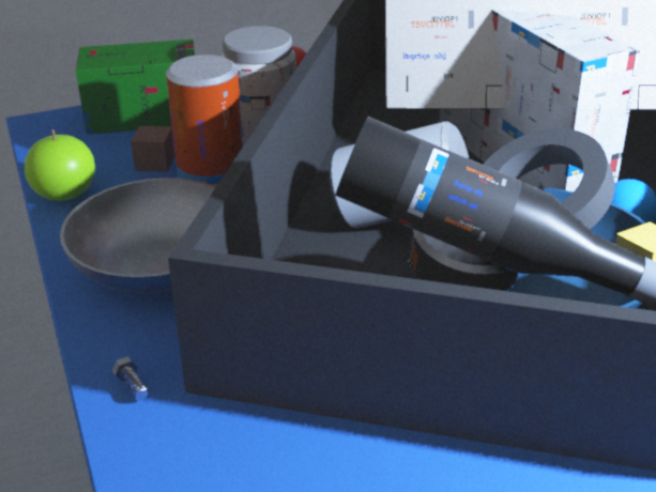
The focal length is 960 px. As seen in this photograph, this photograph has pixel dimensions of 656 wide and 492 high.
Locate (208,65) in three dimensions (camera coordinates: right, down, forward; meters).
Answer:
(-0.111, -0.168, 0.892)

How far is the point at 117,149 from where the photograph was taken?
101.7cm

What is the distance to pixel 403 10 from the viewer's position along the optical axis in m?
0.916

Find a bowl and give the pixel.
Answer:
(133, 232)

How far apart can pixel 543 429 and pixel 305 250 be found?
11.43 inches

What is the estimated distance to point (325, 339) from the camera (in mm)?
641

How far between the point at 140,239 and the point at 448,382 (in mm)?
351

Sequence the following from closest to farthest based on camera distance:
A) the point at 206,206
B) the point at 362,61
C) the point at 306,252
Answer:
the point at 206,206, the point at 306,252, the point at 362,61

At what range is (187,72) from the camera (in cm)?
88.1

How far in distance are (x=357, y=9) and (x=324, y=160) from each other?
0.636 feet

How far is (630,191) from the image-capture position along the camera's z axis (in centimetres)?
83.0

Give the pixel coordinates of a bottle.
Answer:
[486, 213]

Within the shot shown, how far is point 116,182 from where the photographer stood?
3.146 ft

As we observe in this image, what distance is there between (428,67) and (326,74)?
10.3 centimetres

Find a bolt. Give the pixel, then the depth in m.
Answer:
[130,377], 0.700 m

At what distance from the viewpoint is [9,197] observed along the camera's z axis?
2195 millimetres

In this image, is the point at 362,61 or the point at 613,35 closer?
the point at 613,35

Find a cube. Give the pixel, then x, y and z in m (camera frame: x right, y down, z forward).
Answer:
(153, 149), at (-0.175, -0.097, 0.961)

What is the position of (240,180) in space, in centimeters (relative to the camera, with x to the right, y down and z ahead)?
(-6.6, -5.0, 72.5)

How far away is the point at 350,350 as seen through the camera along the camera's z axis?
0.641 metres

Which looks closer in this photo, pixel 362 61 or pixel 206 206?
pixel 206 206
